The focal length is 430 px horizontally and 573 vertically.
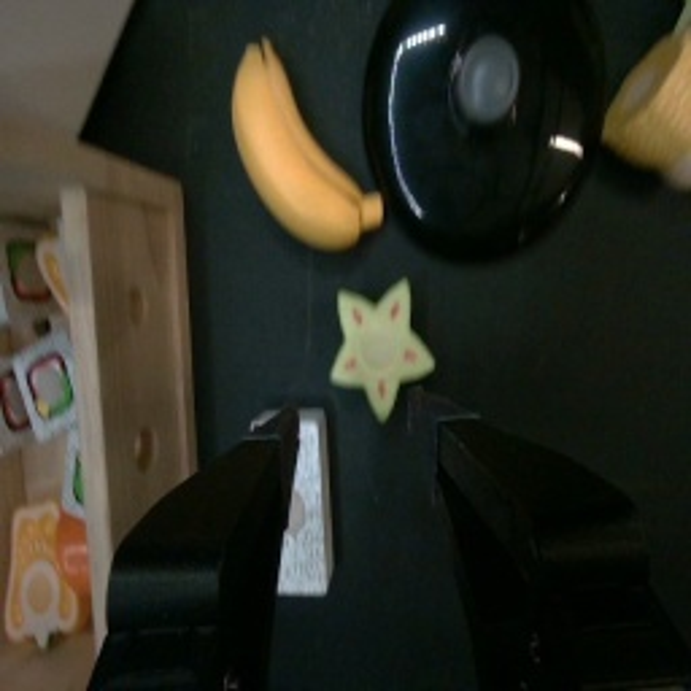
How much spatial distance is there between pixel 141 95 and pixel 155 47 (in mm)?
22

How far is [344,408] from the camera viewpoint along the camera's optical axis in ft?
0.79

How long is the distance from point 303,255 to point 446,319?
83 mm

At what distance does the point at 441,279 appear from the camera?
225mm

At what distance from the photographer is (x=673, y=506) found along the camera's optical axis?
21.8 cm

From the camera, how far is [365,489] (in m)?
0.24

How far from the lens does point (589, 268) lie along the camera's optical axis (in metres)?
0.21

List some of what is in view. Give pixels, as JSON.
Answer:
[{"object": "wooden rack", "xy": [103, 406]}, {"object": "star", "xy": [381, 344]}]

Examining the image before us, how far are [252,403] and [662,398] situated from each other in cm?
21.9

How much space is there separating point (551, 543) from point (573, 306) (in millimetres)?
171

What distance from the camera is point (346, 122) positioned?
0.23m

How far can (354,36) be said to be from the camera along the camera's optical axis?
0.723 ft

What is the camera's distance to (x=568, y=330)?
0.22 metres

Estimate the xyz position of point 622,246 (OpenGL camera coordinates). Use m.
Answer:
(0.138, 0.038, -0.210)

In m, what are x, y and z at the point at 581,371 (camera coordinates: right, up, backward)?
(0.122, -0.009, -0.218)
